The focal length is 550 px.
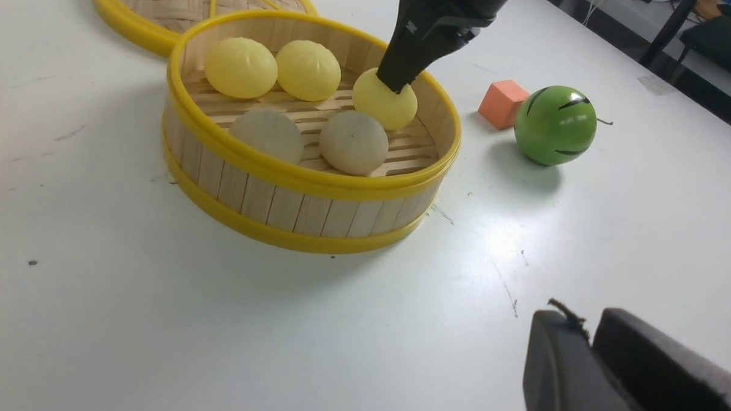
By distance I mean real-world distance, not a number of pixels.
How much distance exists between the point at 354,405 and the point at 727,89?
3.581 feet

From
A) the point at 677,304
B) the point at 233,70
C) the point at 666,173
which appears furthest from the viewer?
the point at 666,173

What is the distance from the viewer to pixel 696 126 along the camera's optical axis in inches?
31.08

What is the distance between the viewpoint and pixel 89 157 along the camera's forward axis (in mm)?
377

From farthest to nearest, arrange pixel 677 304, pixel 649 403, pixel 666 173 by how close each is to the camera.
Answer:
1. pixel 666 173
2. pixel 677 304
3. pixel 649 403

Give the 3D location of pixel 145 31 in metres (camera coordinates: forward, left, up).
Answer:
(0.478, 0.189, 0.150)

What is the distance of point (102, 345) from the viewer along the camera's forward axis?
0.289m

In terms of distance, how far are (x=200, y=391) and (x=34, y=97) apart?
25.9 cm

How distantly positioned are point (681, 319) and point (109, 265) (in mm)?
439

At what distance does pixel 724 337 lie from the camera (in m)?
0.455

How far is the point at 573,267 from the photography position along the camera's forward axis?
462mm

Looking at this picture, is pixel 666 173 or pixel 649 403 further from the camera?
pixel 666 173

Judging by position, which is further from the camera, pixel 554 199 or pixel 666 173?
pixel 666 173

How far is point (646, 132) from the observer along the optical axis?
2.341 ft

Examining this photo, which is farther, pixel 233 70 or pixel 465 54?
pixel 465 54

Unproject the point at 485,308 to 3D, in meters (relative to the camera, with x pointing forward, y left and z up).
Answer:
(0.396, -0.087, -0.075)

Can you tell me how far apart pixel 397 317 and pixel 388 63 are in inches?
7.40

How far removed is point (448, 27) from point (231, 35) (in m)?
0.184

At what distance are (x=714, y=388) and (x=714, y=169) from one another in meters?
0.728

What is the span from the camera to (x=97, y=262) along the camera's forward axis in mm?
322

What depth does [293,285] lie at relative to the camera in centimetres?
35.5

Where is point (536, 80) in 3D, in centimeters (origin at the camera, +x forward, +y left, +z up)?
(72.0, -22.4, 16.4)

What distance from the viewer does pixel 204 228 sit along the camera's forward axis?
36.5cm
